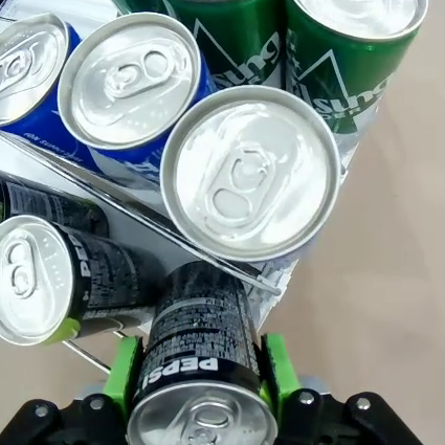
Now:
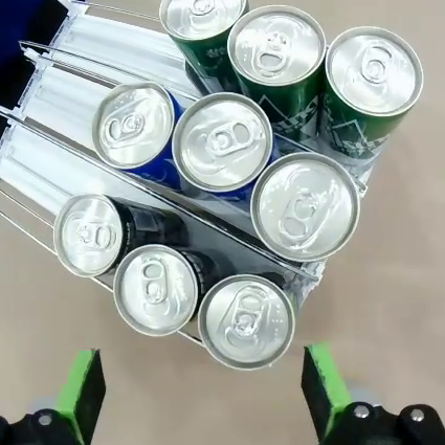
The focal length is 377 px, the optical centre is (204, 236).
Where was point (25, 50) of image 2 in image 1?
out of view
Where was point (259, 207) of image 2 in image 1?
[175, 173]
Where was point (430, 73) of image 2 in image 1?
[423, 46]
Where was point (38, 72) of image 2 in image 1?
out of view
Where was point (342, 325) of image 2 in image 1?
[313, 352]
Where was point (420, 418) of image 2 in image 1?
on the gripper
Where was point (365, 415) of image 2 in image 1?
on the gripper
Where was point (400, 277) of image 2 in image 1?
[388, 292]
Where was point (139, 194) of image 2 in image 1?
[65, 183]
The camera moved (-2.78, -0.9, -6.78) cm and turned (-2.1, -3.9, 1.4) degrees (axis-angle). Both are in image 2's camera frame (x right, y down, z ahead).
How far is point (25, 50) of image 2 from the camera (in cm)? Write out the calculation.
In image 1: out of view, so can't triangulate
Estimated depth ~ 35.6 cm
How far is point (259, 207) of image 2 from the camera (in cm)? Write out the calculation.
In image 1: (175, 173)
Lens distortion: small
With the camera's turn undone = (175, 173) rotated by (2.1, 3.9, -1.4) degrees = (199, 159)
Parallax in x = 199 - 259 = -60 px
Pixels from centre = 199 - 204 = -5 px
Depth = (focal length * move right - pixels from centre * move ahead) / parallax = (377 * (-2.78) - (-5) * (-6.78)) / (-60) = (-1048.06 - 33.9) / (-60) = -1081.96 / (-60) = 18.0 cm
